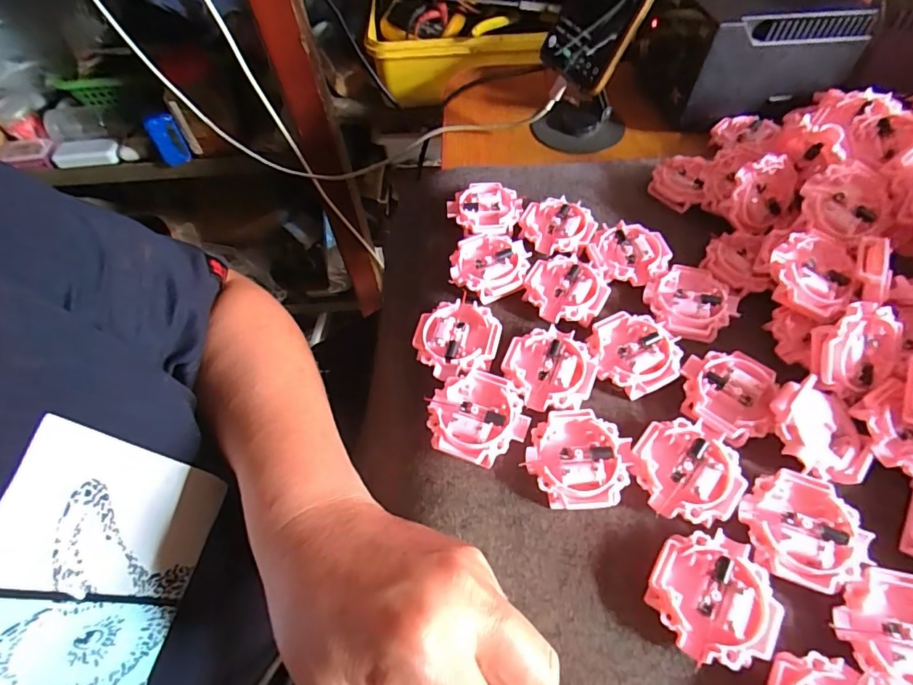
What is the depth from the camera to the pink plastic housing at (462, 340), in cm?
30.3
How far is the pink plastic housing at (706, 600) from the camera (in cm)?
22.4
